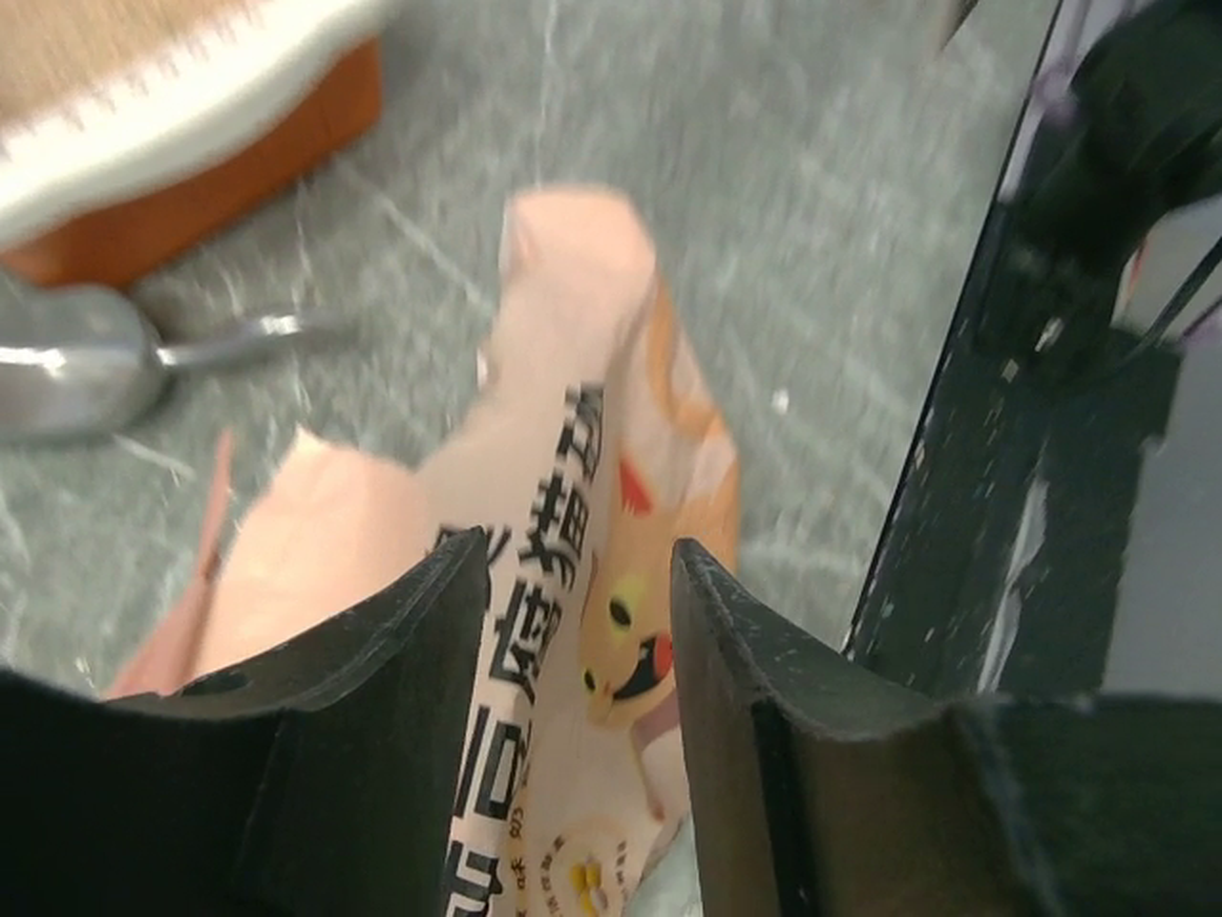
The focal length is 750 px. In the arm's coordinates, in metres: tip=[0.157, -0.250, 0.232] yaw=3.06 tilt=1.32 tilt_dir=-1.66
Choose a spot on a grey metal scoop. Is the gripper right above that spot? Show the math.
Grey metal scoop: pixel (86, 363)
Spot straight below the gripper: (581, 638)
Error right in the picture ≈ -0.266 m
Error up in the picture ≈ 0.160 m
Picture right, in the arm's axes = (cos(yaw), sin(yaw)) = (cos(3.06), sin(3.06)) = (-0.997, 0.082)
Picture up, in the arm's axes = (-sin(yaw), cos(yaw)) = (-0.082, -0.997)
Move = error right * picture right + error up * picture up = -0.266 * (-0.997, 0.082) + 0.160 * (-0.082, -0.997) = (0.252, -0.181) m
New position = tip + move = (0.157, -0.250) + (0.252, -0.181) = (0.409, -0.431) m
Length of the move = sqrt(0.252^2 + (-0.181)^2) = 0.310 m
Lined up (within 0.02 m)? 0.310 >= 0.02, so no
